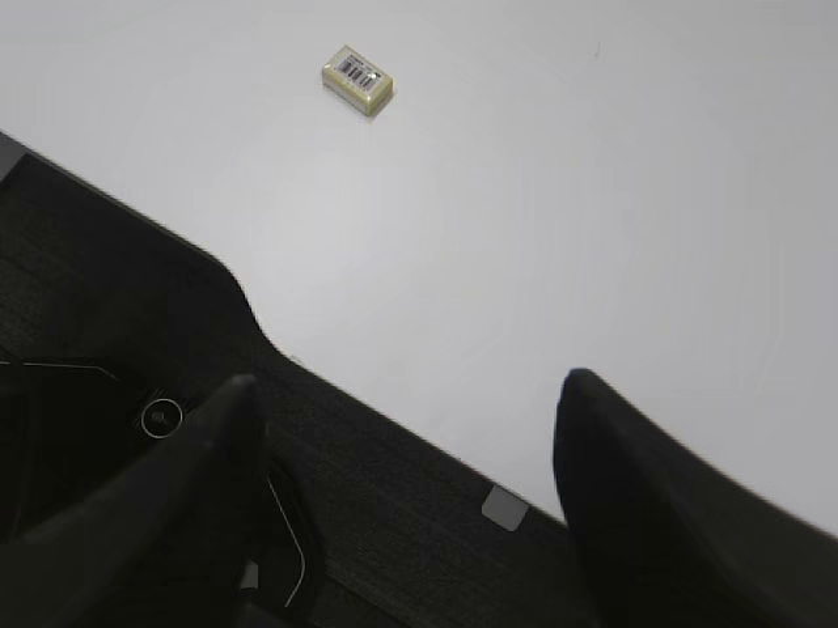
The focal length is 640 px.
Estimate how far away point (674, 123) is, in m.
0.346
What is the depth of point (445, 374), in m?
0.301
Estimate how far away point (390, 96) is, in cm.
33.9
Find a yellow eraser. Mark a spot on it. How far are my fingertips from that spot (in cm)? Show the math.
Where the fingertips would meet: pixel (415, 424), depth ≈ 12.1 cm
Yellow eraser: pixel (359, 81), depth ≈ 32.7 cm
Ahead = object depth − fingertip depth = 32.7 − 12.1 = 20.6 cm
Right of the fingertips ≈ -3.1 cm
Down from the fingertips ≈ -13.1 cm
Total distance = √(ahead² + right² + down²) = √(20.6² + (-3.1)² + (-13.1)²) = 24.6 cm
